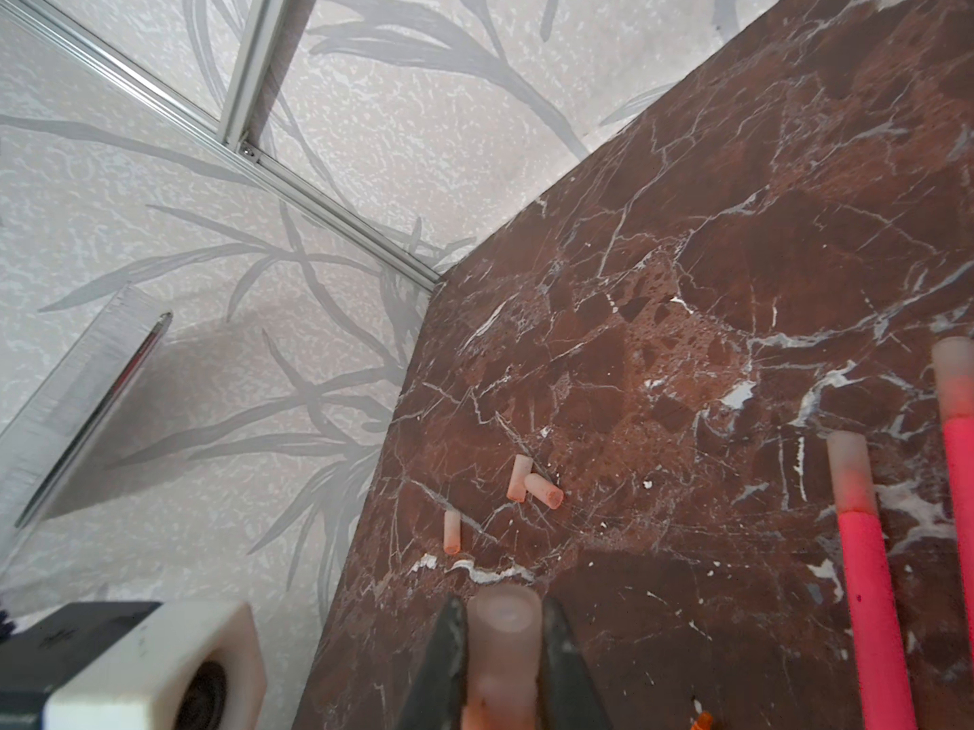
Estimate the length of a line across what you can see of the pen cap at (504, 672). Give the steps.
Real size ~ 1.1 cm
Opposite edges: (468, 670), (538, 674)
Size in pixels = sqrt((538 - 468)**2 + (674 - 670)**2) = 70 px
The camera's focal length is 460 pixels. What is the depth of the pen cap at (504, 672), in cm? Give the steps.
Depth = focal length * real size / size in pixels = 460 * 1.1 / 70 = 7.2 cm
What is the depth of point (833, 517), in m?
0.218
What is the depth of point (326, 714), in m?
0.495
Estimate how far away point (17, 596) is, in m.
0.489
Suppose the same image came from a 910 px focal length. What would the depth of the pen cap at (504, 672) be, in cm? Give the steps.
Depth = focal length * real size / size in pixels = 910 * 1.1 / 70 = 14.3 cm
